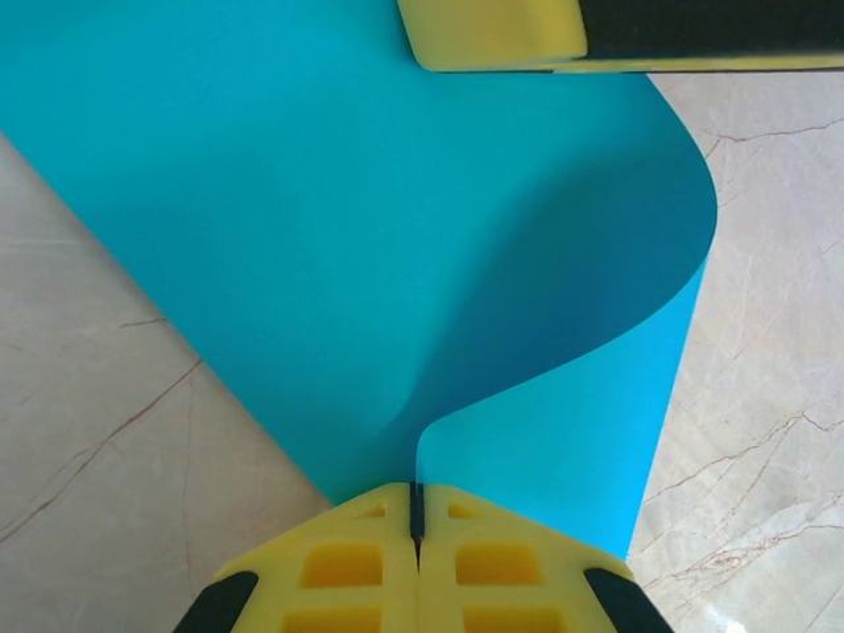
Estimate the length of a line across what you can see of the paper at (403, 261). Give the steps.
Actual size ≈ 13.1 cm
Edge pixels: (28, 160), (684, 337)
Size in the image = √((684 - 28)² + (337 - 160)²) = 679 px
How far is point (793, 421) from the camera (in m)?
0.150
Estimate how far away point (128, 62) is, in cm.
6.9
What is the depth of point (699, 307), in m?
0.127
